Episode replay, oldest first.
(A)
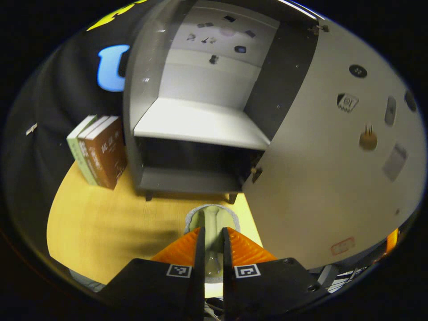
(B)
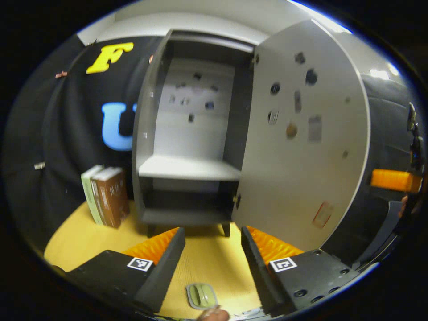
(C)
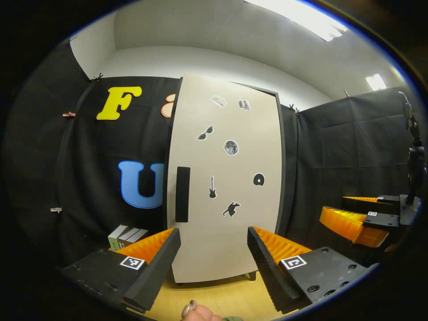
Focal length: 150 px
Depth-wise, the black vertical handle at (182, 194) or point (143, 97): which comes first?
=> the black vertical handle at (182, 194)
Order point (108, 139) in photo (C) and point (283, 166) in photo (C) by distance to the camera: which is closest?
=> point (283, 166) in photo (C)
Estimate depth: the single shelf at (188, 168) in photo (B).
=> roughly 48 cm
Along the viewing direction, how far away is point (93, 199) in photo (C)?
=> roughly 62 cm
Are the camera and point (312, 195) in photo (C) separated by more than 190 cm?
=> no
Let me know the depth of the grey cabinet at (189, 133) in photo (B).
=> roughly 67 cm
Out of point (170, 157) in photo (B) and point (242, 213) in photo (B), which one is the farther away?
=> point (170, 157) in photo (B)
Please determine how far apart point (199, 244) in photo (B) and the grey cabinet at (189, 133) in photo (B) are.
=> roughly 56 cm
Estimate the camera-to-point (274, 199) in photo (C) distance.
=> roughly 42 cm
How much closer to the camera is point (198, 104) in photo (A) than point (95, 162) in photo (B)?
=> 18 cm
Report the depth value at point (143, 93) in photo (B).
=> roughly 33 cm
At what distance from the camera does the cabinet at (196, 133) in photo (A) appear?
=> roughly 32 cm
